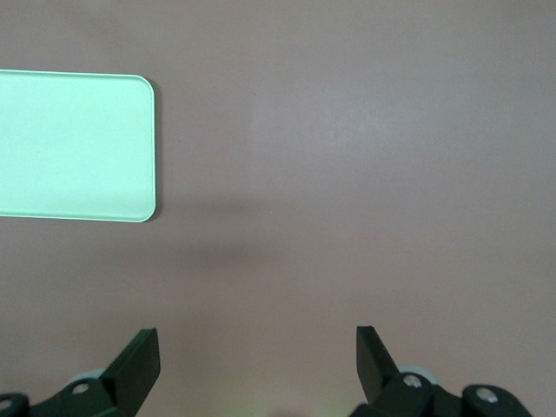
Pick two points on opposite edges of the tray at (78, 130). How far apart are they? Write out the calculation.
Physical size ≈ 26.5 cm
Edges: (77, 73), (77, 218)
Apparent size = 218 − 73 = 145 px
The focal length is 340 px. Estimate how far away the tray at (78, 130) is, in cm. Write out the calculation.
Depth = focal length × physical size / apparent size = 340 × 26.5 / 145 = 62.1 cm
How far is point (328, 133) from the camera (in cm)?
60.7
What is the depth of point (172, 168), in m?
0.622
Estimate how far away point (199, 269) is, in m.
0.651
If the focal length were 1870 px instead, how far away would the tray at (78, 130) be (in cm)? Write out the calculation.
Depth = focal length × physical size / apparent size = 1870 × 26.5 / 145 = 341.8 cm
